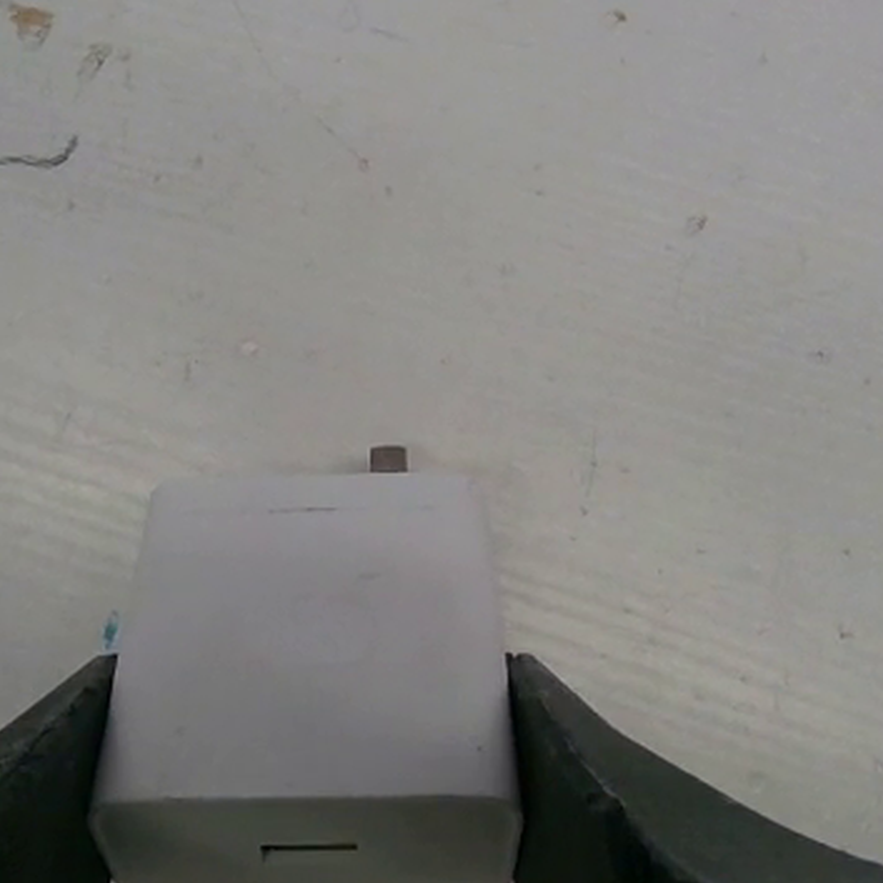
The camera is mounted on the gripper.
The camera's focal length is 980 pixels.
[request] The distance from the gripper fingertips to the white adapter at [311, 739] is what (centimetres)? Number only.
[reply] 2.5
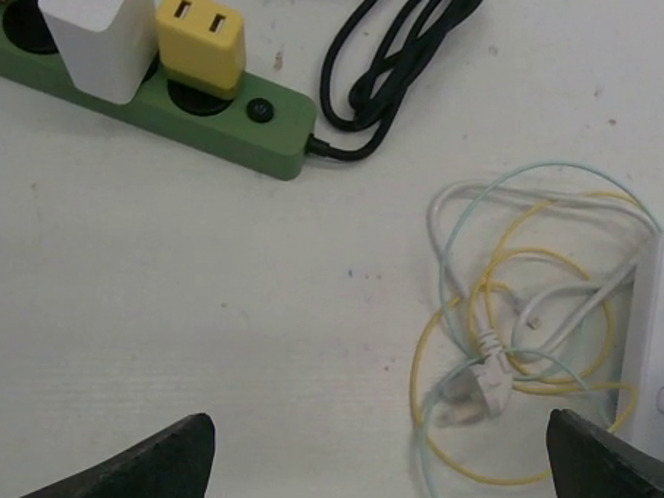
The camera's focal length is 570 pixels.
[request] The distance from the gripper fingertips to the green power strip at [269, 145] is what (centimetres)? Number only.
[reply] 23.6
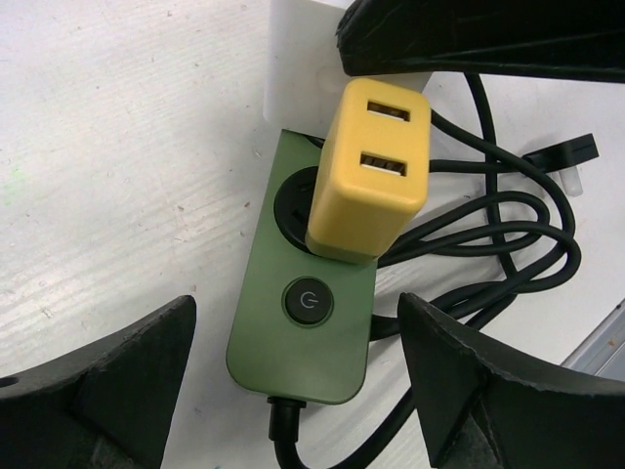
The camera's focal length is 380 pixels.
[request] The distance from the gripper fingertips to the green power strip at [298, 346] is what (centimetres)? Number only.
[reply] 3.0
